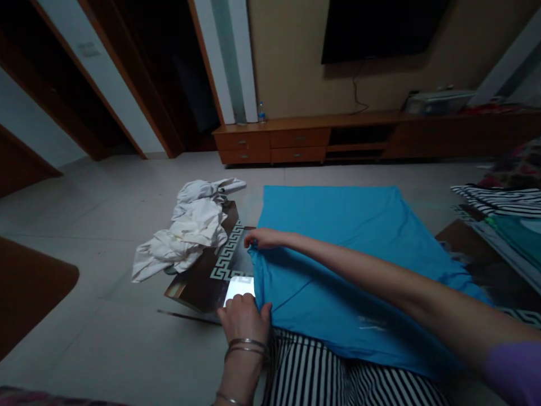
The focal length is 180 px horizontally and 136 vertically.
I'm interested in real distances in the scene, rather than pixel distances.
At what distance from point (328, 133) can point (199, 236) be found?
1.631 metres

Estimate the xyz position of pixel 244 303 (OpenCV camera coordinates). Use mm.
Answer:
(-48, 248, 312)

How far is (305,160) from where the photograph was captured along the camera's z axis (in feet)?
6.086

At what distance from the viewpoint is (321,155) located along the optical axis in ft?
5.884

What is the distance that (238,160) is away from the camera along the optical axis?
186.4 centimetres

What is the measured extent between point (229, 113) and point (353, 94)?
3.691 ft

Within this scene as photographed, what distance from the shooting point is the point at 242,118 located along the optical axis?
5.848ft

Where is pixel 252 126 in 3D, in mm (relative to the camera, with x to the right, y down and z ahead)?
(-195, -1028, 1836)

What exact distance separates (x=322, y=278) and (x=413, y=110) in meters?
1.841

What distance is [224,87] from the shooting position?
1582 mm

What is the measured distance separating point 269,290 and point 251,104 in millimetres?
1999

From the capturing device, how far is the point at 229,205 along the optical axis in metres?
0.787

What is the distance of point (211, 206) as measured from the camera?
58.7cm

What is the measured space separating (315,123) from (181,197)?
165.4 cm

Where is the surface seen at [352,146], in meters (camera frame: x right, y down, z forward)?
(0.720, -0.665, 1.676)

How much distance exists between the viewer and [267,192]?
72.4cm

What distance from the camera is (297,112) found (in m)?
1.717

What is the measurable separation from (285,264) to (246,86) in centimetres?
194.7
